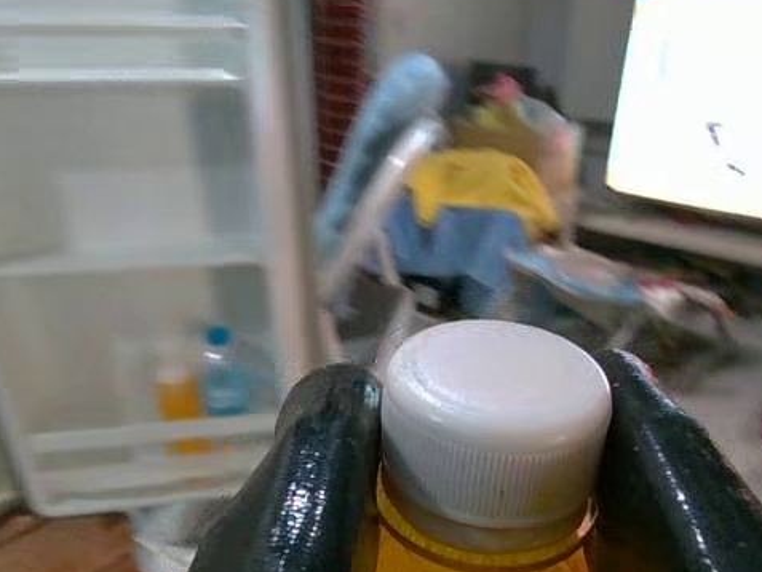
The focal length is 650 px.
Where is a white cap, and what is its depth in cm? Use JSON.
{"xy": [497, 409], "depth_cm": 7.2}
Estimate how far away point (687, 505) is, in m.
0.062
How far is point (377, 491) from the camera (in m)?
0.078
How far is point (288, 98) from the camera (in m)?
0.721
